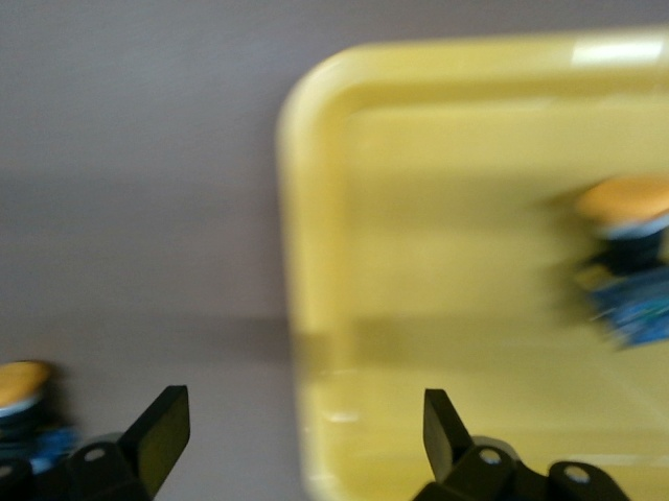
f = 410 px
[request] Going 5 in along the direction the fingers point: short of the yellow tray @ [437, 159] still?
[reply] No.
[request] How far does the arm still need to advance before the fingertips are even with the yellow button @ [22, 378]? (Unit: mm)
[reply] Approx. 87 mm.
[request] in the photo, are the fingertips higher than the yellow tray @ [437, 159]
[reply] No.
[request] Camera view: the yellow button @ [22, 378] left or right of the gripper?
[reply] Left.
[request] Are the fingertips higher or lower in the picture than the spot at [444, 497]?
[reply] Higher.
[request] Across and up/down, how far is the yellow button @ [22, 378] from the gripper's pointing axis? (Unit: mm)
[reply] Left by 187 mm; down by 30 mm.
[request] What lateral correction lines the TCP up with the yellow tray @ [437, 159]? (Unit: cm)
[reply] Right by 6.3 cm.
